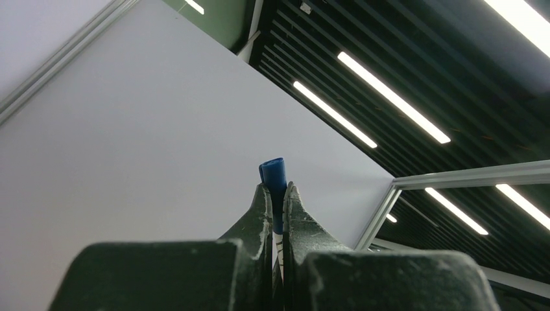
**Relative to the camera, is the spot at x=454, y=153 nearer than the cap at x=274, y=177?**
Nope.

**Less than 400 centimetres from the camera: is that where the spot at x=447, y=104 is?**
Yep.

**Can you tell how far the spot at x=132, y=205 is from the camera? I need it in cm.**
Maybe 76.6 centimetres.

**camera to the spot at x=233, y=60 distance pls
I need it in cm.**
That's 88.3 centimetres.

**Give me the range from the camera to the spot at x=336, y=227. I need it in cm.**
Approximately 86.5 centimetres.

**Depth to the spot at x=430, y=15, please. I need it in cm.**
Around 161.8 centimetres.

